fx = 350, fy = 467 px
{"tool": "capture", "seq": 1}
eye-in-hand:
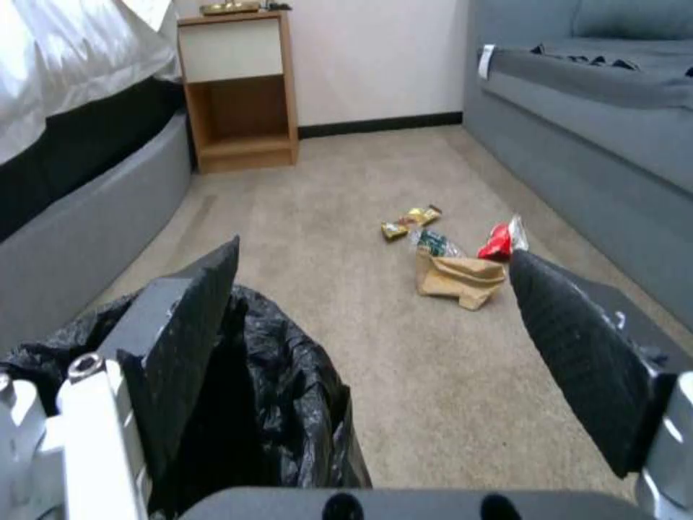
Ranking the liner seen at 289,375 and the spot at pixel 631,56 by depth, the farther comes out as the spot at pixel 631,56.
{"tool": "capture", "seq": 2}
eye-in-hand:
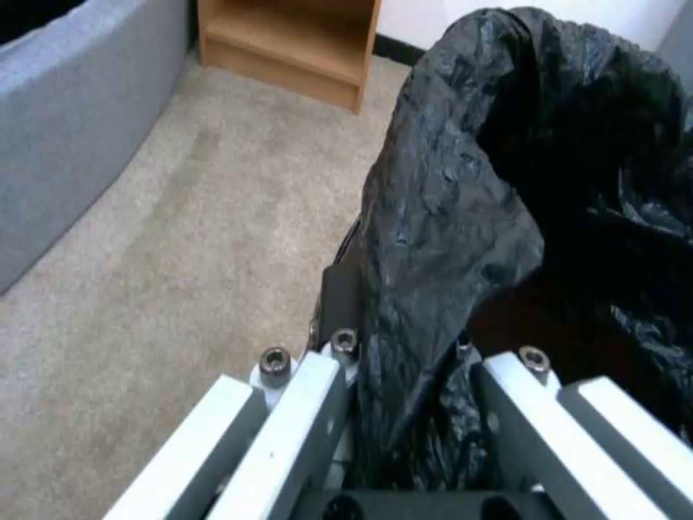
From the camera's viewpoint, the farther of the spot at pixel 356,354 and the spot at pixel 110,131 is the spot at pixel 110,131.
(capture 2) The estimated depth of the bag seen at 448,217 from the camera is 4.0 in.
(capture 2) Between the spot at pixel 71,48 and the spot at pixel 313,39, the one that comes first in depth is the spot at pixel 71,48.
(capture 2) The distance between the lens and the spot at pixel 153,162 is 24.8 in.
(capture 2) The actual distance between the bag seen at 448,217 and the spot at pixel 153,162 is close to 26.0 in.
